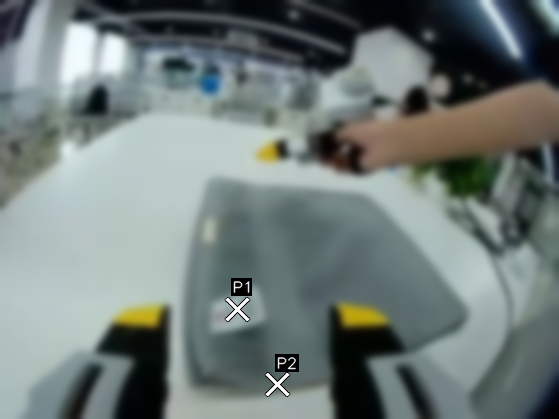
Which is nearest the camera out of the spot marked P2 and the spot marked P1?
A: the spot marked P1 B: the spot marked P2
B: the spot marked P2
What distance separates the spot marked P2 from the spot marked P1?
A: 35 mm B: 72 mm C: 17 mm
B: 72 mm
